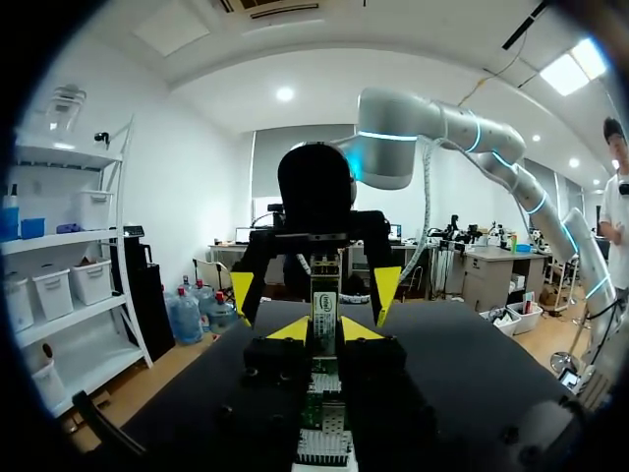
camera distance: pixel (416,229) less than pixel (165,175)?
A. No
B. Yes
A
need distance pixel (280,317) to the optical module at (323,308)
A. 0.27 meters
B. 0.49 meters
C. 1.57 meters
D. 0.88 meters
B
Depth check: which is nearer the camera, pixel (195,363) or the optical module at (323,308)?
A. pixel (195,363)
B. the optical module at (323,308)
B
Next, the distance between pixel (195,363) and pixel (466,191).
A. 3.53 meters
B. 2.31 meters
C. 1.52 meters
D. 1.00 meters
A
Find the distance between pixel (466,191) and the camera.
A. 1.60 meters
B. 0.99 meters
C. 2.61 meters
C
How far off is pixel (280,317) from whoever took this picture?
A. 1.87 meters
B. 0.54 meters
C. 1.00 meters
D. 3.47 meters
B
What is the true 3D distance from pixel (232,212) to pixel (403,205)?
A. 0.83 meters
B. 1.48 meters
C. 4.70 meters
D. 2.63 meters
D
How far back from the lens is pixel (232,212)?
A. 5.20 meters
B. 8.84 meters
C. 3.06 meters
C
